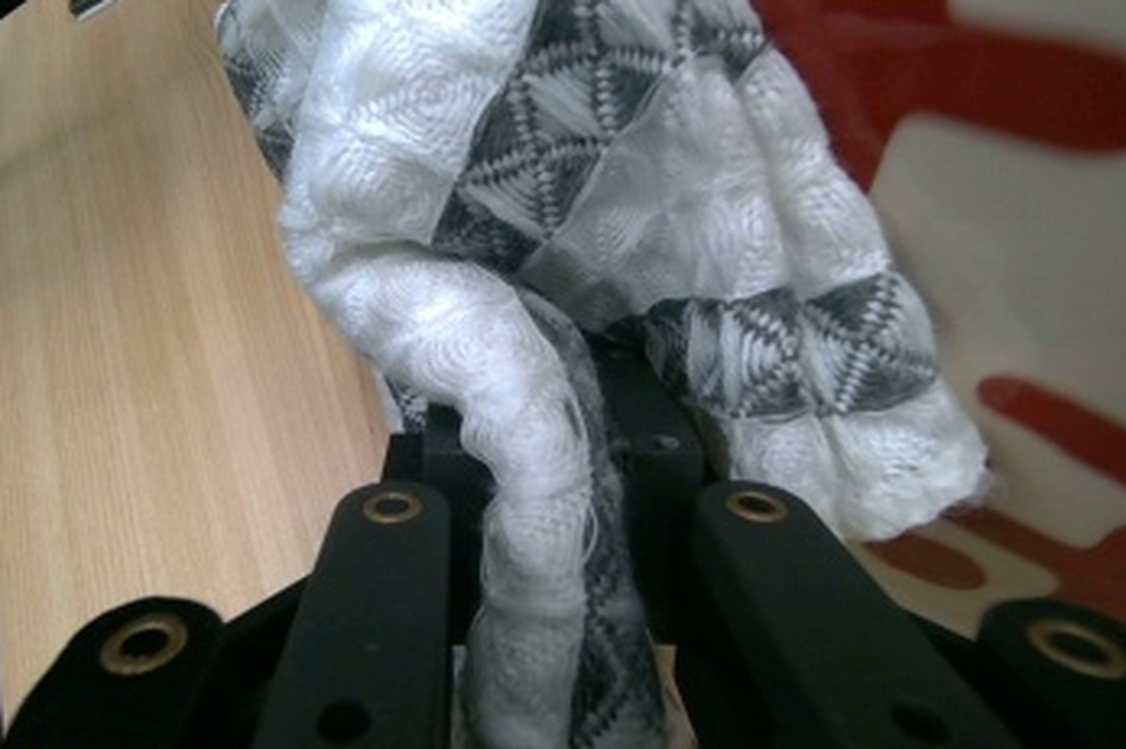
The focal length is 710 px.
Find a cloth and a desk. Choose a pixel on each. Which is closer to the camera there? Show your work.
Cloth: at (601, 215), depth ≈ 8.0 cm
Desk: at (147, 345), depth ≈ 20.1 cm
Depths: 8.0 < 20.1
Closer: cloth
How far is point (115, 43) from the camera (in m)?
0.26
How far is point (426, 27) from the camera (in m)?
0.07
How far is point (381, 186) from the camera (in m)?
0.07
